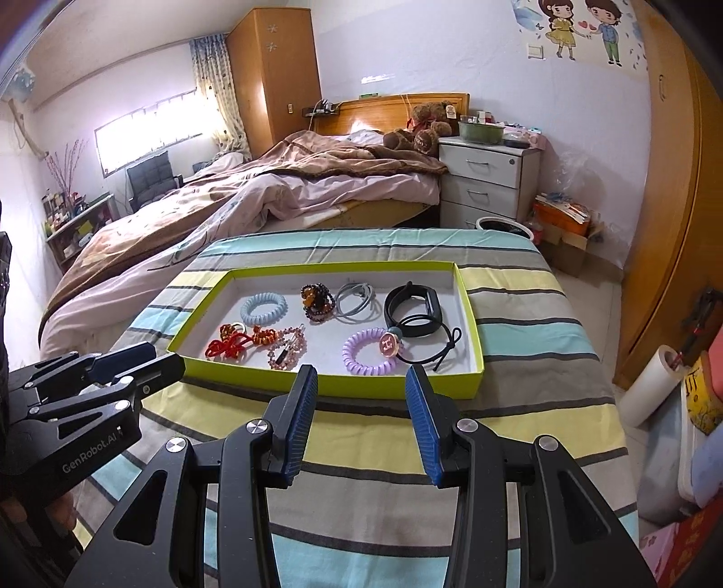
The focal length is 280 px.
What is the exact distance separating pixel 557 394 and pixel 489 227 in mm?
989

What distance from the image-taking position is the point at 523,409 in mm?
177

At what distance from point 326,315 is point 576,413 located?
0.256 meters

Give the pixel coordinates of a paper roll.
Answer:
[655, 385]

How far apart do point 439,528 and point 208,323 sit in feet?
0.984

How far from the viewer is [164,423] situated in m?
0.192

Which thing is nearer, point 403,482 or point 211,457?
point 211,457

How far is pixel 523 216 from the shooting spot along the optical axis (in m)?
1.086

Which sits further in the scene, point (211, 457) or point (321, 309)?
point (321, 309)

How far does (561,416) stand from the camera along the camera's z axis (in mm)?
162

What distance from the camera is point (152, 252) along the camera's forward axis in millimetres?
674

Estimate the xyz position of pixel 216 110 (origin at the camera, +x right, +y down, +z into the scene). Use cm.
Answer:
(-143.8, -194.4, 201.5)

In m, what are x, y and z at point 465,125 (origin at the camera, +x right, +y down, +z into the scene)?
(0.450, -0.758, 0.945)

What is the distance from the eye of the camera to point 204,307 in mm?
285

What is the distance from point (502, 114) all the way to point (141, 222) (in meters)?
2.039

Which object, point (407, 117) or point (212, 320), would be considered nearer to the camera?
point (212, 320)

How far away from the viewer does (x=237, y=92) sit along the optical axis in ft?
6.487

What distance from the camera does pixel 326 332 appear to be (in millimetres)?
268
